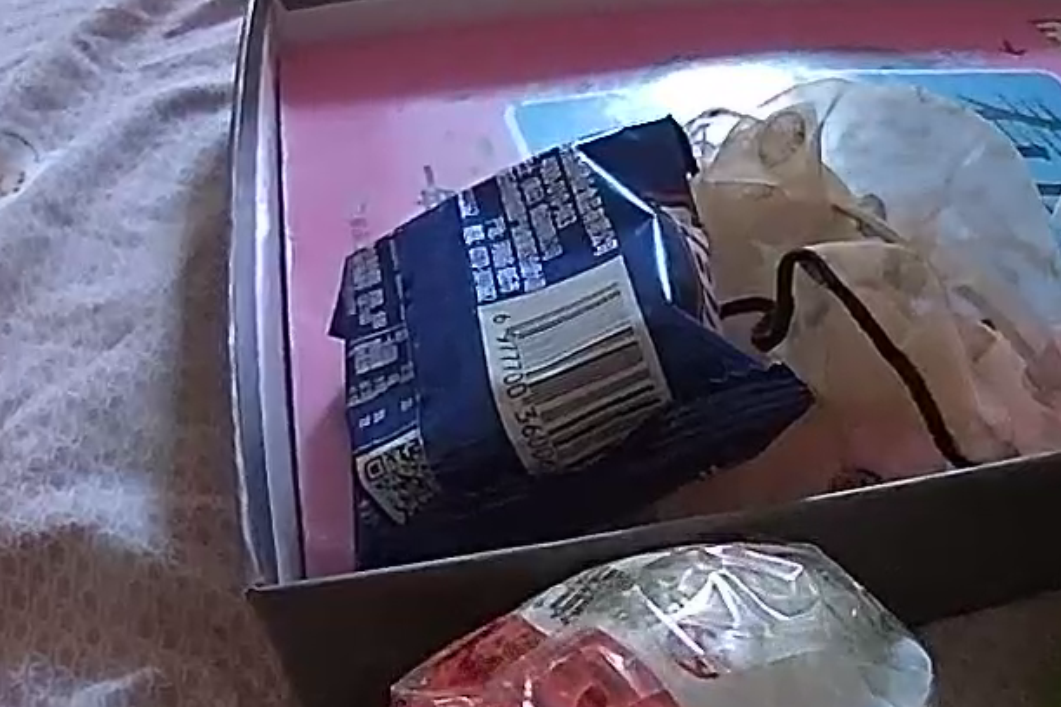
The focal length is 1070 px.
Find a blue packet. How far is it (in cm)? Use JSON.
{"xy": [540, 374], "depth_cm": 13.8}
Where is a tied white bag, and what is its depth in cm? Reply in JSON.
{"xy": [877, 224], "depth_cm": 16.4}
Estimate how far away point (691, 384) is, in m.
0.138
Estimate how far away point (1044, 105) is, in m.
0.270
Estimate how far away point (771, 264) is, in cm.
16.1
